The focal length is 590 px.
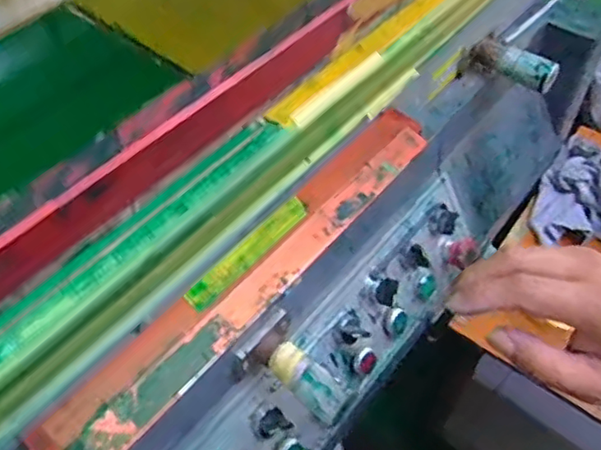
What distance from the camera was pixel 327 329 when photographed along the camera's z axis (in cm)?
59.3

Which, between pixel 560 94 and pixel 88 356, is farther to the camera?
pixel 560 94

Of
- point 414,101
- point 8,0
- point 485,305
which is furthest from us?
point 414,101

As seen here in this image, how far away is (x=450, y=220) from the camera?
26.22 inches

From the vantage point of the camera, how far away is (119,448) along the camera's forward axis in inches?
14.78

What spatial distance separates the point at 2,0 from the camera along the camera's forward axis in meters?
0.144

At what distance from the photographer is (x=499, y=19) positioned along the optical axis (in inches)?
30.81

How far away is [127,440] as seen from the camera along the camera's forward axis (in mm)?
378

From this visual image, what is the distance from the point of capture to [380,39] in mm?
594

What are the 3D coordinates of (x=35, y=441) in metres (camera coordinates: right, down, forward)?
(-0.163, 0.131, 0.371)

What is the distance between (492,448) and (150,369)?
90.4 centimetres

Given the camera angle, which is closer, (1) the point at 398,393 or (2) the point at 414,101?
(2) the point at 414,101

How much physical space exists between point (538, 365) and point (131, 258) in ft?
0.927

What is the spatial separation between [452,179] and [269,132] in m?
0.265

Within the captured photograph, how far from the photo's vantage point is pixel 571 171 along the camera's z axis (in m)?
0.864

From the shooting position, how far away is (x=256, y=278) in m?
0.447

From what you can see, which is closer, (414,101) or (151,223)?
(151,223)

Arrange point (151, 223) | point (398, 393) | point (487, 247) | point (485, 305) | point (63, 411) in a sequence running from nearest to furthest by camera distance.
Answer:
1. point (485, 305)
2. point (63, 411)
3. point (151, 223)
4. point (487, 247)
5. point (398, 393)

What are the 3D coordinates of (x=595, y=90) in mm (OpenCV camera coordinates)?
(533, -246, 1068)

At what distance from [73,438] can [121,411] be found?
31 millimetres

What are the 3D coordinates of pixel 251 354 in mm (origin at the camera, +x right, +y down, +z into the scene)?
(-42, 107, 511)

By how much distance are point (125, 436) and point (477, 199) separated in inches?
20.25

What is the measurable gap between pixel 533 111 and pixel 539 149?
0.204 feet
